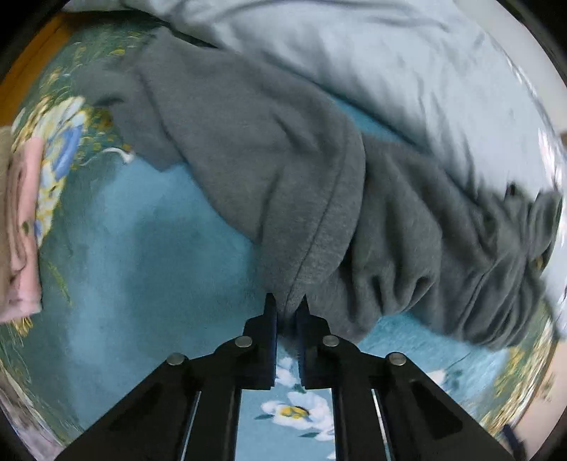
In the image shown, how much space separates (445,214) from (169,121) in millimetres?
190

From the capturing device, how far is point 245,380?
0.209 ft

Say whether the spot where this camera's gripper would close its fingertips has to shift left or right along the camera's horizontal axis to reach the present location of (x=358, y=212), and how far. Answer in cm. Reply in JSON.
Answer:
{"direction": "right", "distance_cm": 4.1}

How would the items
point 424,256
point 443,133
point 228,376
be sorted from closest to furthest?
point 228,376 < point 424,256 < point 443,133

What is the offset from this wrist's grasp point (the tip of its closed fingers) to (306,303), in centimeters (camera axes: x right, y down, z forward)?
(1.3, -0.3, -2.1)

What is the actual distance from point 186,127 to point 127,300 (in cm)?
13.4

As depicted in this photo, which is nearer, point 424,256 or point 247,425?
point 424,256

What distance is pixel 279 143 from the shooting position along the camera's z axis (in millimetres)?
131

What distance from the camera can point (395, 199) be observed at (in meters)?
0.106

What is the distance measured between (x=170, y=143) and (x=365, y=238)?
0.462ft

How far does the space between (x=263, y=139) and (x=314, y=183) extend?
0.047 meters

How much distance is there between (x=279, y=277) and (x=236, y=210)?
0.053 meters

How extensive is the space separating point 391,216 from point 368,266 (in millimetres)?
31

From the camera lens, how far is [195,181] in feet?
0.455

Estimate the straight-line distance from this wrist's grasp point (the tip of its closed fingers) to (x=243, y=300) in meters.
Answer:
0.028

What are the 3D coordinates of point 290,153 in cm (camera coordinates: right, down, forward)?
(0.5, -5.7, 13.1)

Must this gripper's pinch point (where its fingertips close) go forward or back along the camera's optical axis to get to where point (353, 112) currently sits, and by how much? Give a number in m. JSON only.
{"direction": "forward", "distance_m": 0.032}

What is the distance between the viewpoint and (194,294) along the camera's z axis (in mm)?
137

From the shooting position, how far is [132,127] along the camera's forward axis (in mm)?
115

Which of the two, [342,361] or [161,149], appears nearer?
[342,361]

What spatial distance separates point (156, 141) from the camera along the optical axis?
12.4cm

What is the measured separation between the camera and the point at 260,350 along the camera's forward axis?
0.077m

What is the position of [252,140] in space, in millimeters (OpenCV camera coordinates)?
(-19, -65, 130)

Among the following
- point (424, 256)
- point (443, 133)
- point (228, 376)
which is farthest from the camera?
point (443, 133)

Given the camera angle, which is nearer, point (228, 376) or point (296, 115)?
point (228, 376)

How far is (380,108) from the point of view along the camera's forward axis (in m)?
0.151

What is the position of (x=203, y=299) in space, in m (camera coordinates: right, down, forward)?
(-0.054, 0.039, 0.138)
